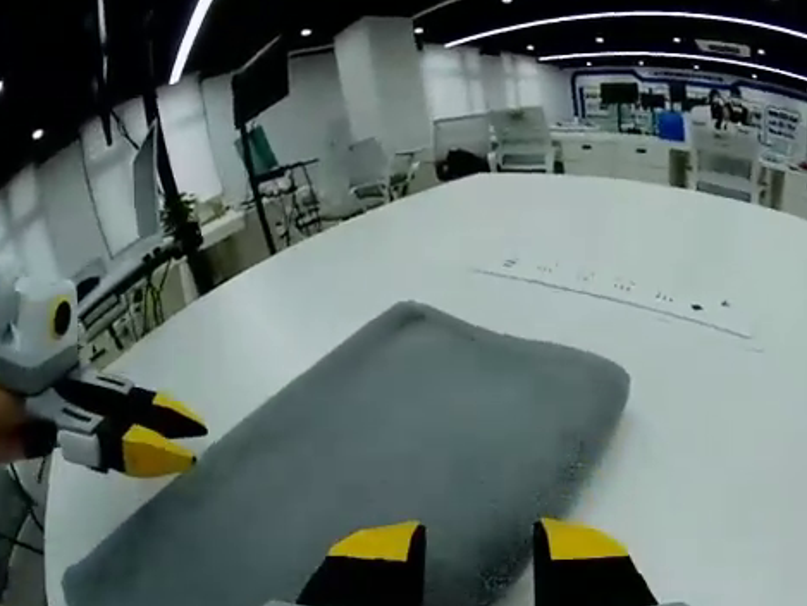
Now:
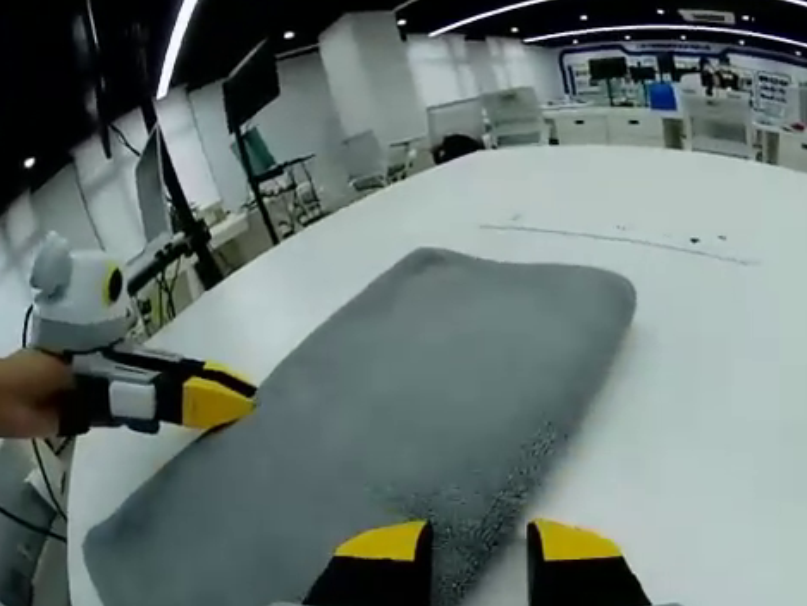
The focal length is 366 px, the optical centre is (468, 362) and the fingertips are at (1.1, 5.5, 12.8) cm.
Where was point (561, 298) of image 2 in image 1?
[548, 383]
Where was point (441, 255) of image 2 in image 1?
[423, 313]
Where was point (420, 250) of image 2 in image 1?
[401, 305]
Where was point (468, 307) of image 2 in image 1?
[447, 382]
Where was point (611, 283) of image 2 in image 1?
[605, 370]
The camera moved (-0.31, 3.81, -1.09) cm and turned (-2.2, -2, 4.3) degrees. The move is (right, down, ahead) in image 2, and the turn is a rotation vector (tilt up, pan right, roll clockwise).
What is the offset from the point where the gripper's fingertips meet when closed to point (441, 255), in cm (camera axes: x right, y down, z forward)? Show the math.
Same point in image 1: (423, 313)
Lens distortion: small
Without the rotation = (423, 313) rotated by (2.2, 2, -4.3) degrees = (432, 302)
Shift in y = 302 − 255 = 47 px
Pixels from centre = 302 − 362 = -60 px
Depth = (focal length × move down − pixels from centre × move ahead) ÷ shift = (366 × 3.81 − (-60) × (-1.09)) ÷ 47 = (1394.46 − 65.4) ÷ 47 = 1329.06 ÷ 47 = 28.3 cm
Right of the camera ≈ -2.1 cm
Down from the camera ≈ -8.6 cm
Offset = (right, down, depth) − fingertips = (-2.1, -8.6, 28.3) − (1.1, 5.5, 12.8) = (-3.2, -14.1, 15.5) cm
Would closing now pinch that exact spot? no
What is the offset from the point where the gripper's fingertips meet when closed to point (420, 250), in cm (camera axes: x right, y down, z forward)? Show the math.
Same point in image 1: (401, 305)
Lens distortion: too large to triangulate
Depth by eye ≈ 28.2 cm
Right of the camera ≈ -3.8 cm
Down from the camera ≈ -9.0 cm
Offset = (right, down, depth) − fingertips = (-3.8, -9.0, 28.2) − (1.1, 5.5, 12.8) = (-4.9, -14.5, 15.4) cm
Would closing now pinch that exact spot? no
